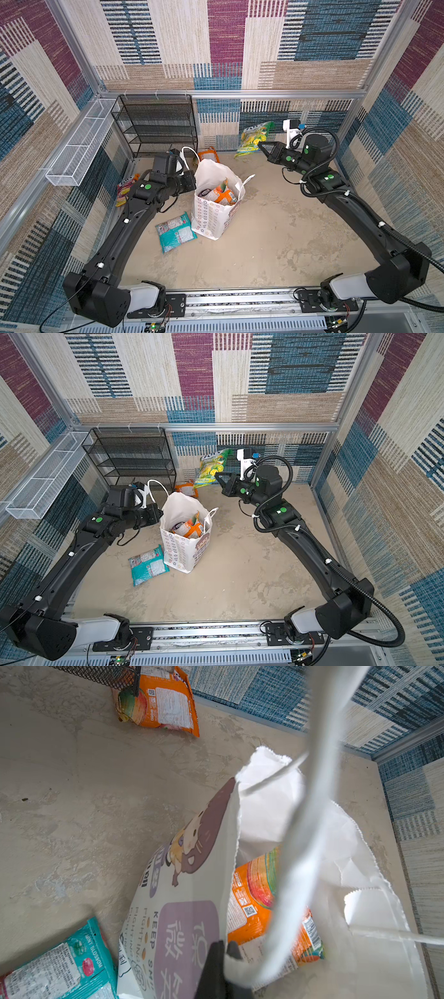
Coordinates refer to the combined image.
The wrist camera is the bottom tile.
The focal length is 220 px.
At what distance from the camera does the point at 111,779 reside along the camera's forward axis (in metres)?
0.35

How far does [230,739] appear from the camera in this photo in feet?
1.55

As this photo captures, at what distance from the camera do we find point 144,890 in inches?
8.74

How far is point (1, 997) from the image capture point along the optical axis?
0.732 ft

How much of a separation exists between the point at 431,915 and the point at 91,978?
0.85m

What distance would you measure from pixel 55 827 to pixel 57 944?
144mm

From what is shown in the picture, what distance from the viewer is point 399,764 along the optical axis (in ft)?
2.33

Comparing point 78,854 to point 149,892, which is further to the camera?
point 78,854

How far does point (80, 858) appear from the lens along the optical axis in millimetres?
303

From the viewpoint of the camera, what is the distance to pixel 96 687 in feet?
1.22

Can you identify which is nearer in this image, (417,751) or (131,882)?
(131,882)

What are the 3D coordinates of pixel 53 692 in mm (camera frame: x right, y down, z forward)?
(-269, -209, 340)

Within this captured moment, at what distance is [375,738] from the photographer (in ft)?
2.22

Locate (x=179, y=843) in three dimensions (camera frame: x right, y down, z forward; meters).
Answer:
(-0.034, 0.009, 0.172)

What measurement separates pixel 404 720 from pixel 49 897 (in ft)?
2.96

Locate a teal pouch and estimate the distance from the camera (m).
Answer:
[38,981], 0.238 m

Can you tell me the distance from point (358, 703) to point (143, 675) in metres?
0.52
